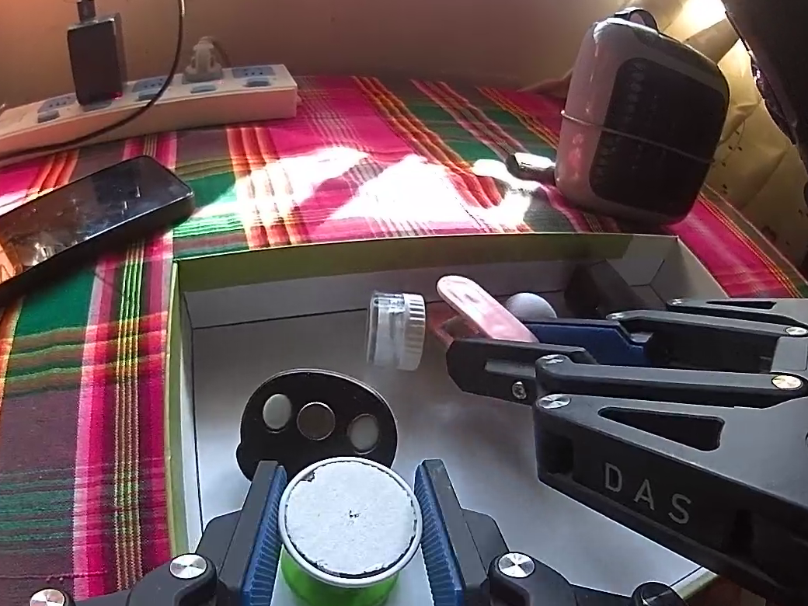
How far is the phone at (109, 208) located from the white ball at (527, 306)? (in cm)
I get 20.8 cm.
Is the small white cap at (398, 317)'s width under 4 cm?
Yep.
